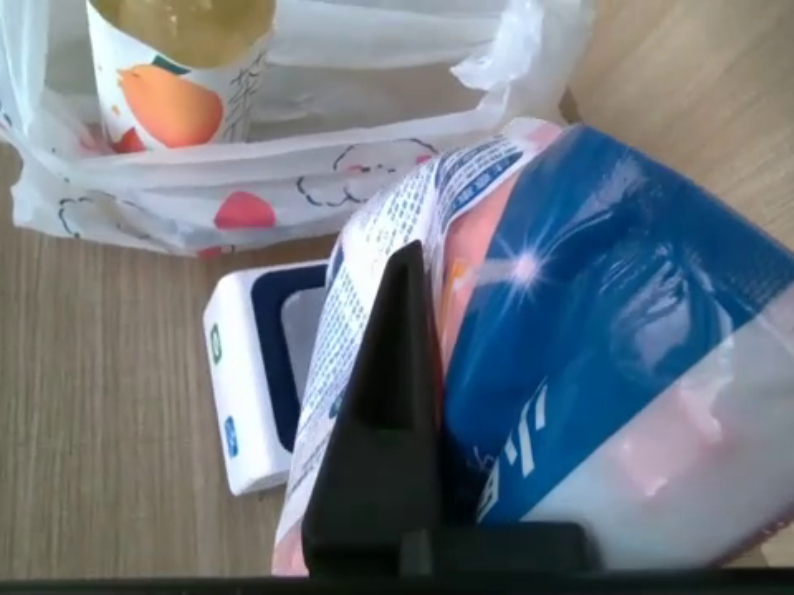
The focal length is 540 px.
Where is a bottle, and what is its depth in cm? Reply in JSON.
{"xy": [177, 48], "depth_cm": 20.9}
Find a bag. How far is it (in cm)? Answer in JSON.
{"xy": [368, 104], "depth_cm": 36.4}
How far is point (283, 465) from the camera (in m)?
0.220
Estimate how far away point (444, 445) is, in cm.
8.4
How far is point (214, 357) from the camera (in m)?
0.253
